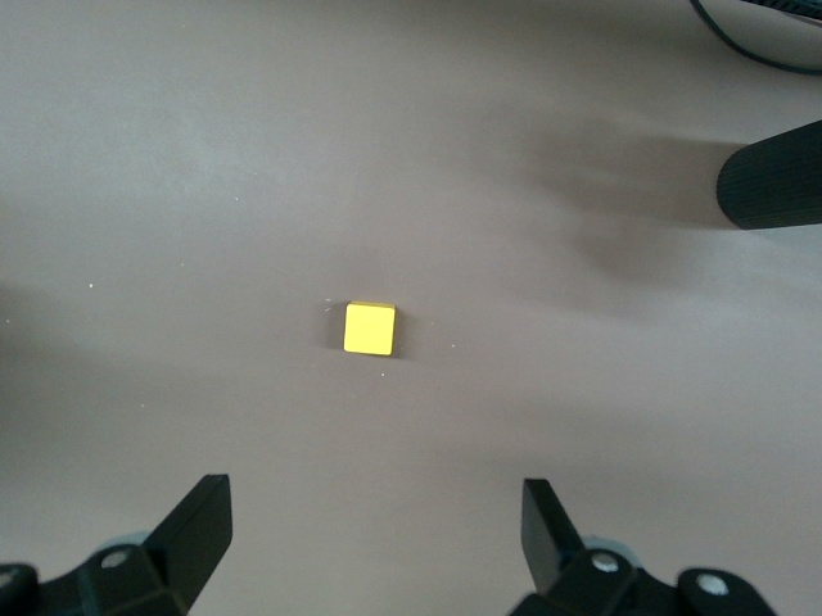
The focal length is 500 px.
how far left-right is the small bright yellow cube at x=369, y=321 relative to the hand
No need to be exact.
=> 32 mm to the left or so.
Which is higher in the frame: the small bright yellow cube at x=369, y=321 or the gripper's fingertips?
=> In the frame, the small bright yellow cube at x=369, y=321 appears higher than the gripper's fingertips.
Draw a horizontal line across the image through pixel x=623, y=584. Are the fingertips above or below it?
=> The fingertips appear above pixel x=623, y=584 in the image.
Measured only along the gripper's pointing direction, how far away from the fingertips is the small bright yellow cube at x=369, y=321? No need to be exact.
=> 356 mm ahead.
